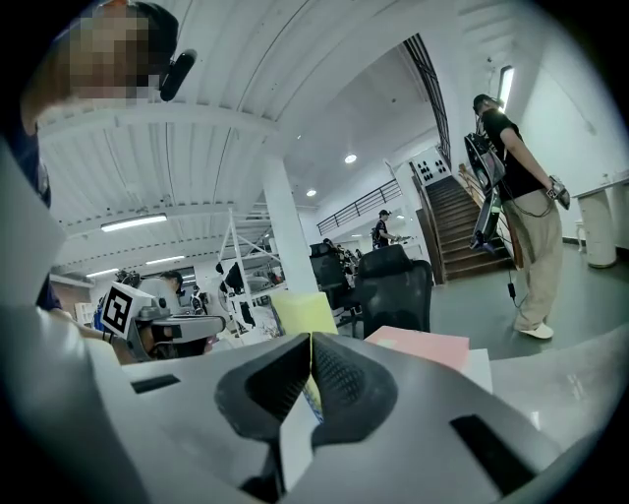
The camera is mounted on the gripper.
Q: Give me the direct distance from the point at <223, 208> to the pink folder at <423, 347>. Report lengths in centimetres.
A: Roughly 336.1cm.
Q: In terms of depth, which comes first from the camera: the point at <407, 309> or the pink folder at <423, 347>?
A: The pink folder at <423, 347> is the nearer one.
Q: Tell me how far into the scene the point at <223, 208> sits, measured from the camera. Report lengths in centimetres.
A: Roughly 261.7cm from the viewpoint.
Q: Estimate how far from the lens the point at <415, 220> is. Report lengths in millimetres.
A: Looks like 2157mm.
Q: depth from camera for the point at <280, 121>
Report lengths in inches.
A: 51.7in from the camera.
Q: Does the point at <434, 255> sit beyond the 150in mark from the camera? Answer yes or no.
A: No.
